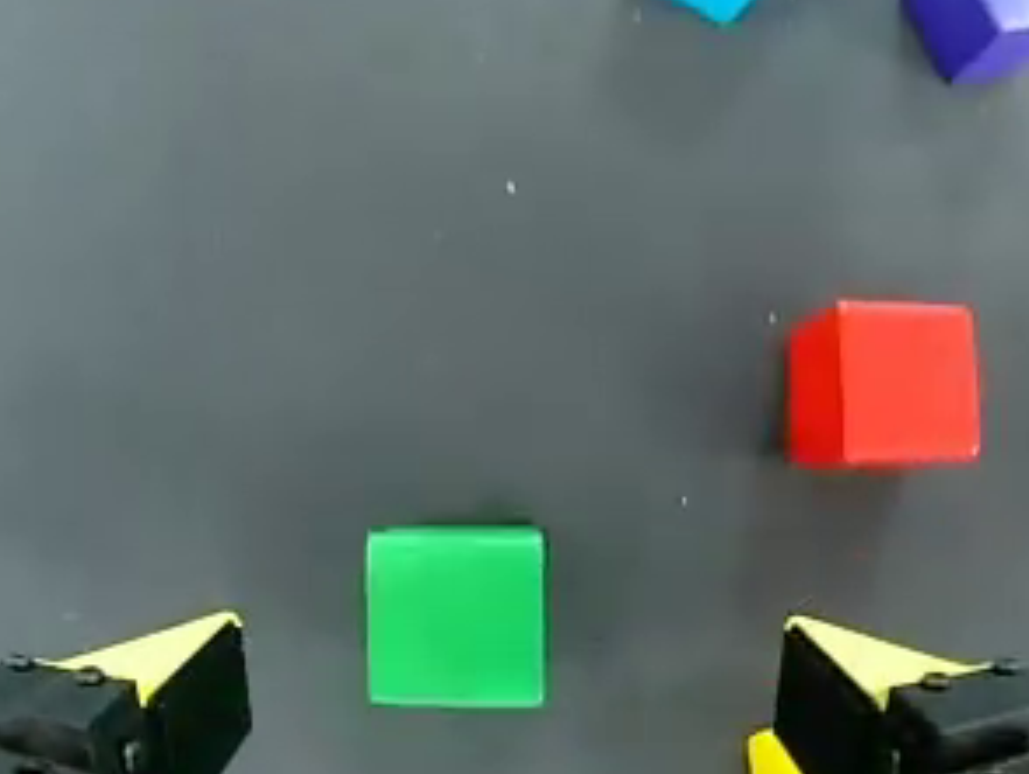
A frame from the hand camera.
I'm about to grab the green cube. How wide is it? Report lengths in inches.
1.2 inches
